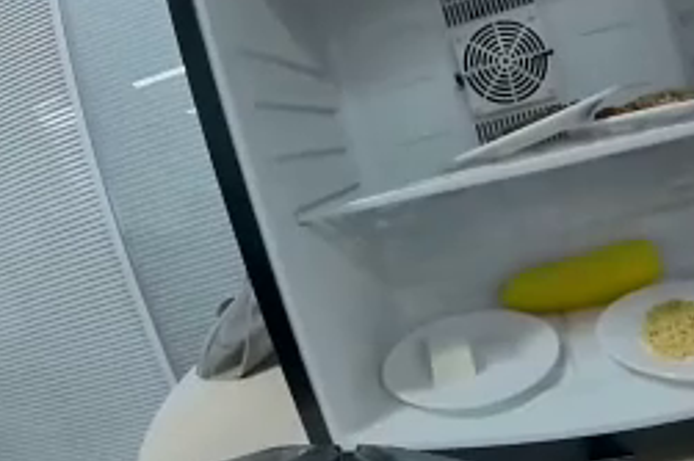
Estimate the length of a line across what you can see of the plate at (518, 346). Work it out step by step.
Actual size: about 15.2 cm
Edge pixels: (382, 377), (559, 347)
Size in pixels = sqrt((559 - 382)^2 + (377 - 347)^2) = 180 px
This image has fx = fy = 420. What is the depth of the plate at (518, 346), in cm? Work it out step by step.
Distance = focal length * actual size / size in pixels = 420 * 15.2 / 180 = 35.5 cm
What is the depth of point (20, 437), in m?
1.33
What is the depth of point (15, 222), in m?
1.21
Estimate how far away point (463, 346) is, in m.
0.33
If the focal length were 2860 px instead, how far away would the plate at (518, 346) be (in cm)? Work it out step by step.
Distance = focal length * actual size / size in pixels = 2860 * 15.2 / 180 = 241.5 cm
